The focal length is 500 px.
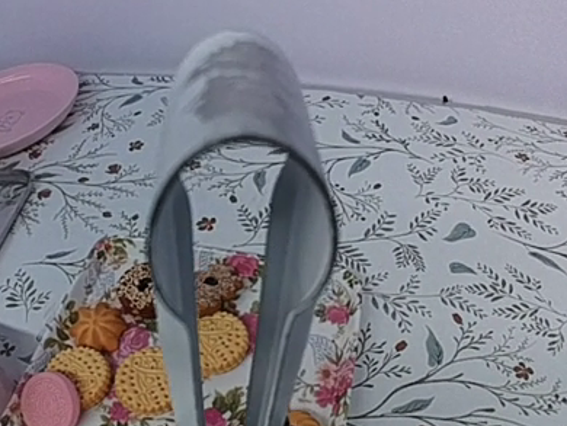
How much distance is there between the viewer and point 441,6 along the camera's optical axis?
498 millimetres

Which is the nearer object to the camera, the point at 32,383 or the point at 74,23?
the point at 32,383

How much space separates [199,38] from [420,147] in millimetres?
296

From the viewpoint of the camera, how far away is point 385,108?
53.8cm

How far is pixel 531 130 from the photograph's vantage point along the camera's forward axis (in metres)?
0.513

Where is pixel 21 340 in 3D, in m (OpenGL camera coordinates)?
(-0.195, -0.099, -0.329)

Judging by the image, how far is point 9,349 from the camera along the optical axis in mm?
322

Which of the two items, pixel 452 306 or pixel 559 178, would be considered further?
pixel 559 178

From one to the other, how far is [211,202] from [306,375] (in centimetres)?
18.5

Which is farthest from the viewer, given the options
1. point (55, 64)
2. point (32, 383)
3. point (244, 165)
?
point (55, 64)

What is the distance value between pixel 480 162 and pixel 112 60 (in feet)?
1.567

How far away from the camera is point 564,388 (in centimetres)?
30.0

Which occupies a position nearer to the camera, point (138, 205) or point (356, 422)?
point (356, 422)

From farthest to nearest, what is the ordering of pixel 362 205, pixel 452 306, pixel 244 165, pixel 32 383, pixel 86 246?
pixel 244 165, pixel 362 205, pixel 86 246, pixel 452 306, pixel 32 383

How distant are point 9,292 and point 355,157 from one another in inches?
13.30

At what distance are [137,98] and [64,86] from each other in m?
0.098

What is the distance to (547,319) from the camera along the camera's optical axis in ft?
1.124

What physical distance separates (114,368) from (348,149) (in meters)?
0.302

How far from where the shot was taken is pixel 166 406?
286mm

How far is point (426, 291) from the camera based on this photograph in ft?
1.197

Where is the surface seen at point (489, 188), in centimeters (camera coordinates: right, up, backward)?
(19.6, 2.2, -44.6)

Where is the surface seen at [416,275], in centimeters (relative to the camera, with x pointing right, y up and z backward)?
(10.4, -4.9, -37.6)

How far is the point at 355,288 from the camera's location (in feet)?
1.142
